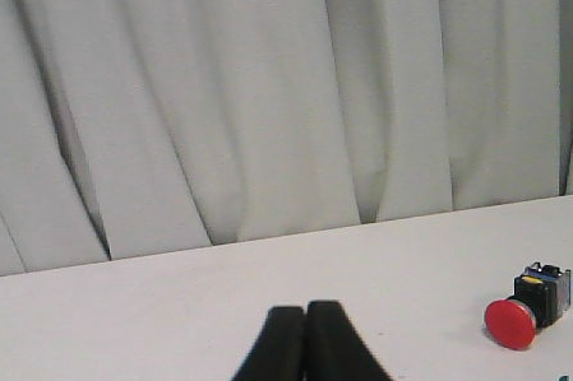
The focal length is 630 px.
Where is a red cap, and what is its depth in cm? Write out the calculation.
Location: (509, 320)
Endpoints: (486, 324), (535, 324)
Span in pixels = 535 - 486 = 49 px
Physical span ~ 3.3 cm
Distance from the camera = focal length * physical span / span in pixels = 630 * 3.3 / 49 = 42.4 cm
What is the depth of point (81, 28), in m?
0.55
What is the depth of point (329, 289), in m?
0.55
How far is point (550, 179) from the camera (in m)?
0.66
